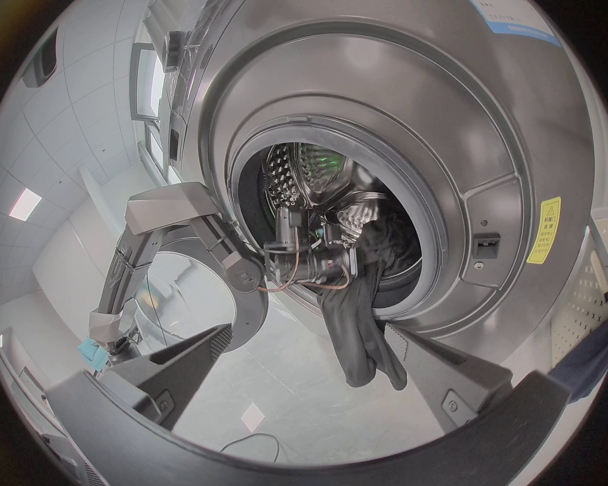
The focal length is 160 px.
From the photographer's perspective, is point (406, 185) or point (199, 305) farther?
point (199, 305)

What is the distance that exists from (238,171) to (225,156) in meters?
0.038

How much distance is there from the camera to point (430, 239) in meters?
0.113

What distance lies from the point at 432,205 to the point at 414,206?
1.3 centimetres

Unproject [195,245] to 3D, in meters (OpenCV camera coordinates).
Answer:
(-0.231, 0.006, 0.310)

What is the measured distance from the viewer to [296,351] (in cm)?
51.7

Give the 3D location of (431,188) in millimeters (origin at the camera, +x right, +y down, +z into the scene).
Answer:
(88, -37, 93)

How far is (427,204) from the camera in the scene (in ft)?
0.327

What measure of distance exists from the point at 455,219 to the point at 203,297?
0.465 meters

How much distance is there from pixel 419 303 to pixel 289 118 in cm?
23.9

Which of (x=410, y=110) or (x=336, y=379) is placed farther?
(x=336, y=379)

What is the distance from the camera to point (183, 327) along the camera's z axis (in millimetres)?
365

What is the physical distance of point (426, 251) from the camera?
0.122 m

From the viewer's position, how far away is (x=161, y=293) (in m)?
0.325

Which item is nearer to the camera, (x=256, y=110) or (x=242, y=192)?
(x=256, y=110)

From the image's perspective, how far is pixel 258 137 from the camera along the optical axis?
0.143m

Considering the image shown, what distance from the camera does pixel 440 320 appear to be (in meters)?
0.165
